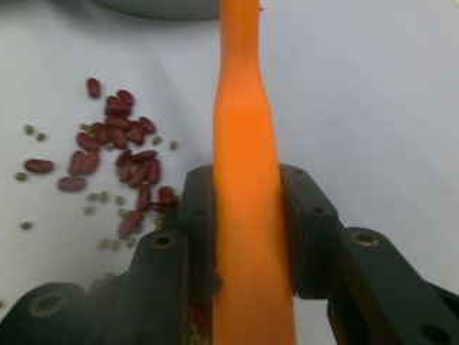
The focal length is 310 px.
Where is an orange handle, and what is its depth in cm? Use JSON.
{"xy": [253, 316], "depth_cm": 7.2}
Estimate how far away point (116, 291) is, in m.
0.066
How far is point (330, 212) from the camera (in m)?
0.074
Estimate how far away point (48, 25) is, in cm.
23.3
